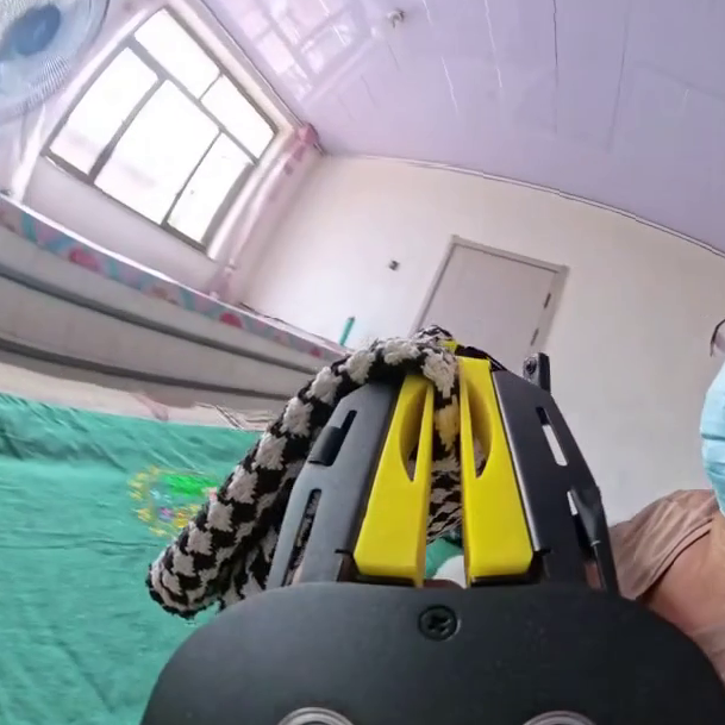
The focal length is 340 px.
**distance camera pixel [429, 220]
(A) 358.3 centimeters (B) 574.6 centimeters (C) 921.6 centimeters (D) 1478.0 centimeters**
A

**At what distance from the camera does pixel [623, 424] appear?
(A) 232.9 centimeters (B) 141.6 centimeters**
A

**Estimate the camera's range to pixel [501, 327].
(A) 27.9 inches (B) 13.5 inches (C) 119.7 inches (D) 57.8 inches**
C

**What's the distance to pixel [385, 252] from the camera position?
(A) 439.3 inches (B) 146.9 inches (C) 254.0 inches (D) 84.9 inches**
B

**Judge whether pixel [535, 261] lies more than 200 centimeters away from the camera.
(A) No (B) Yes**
B

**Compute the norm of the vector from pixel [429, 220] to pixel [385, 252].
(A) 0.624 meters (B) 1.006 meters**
A

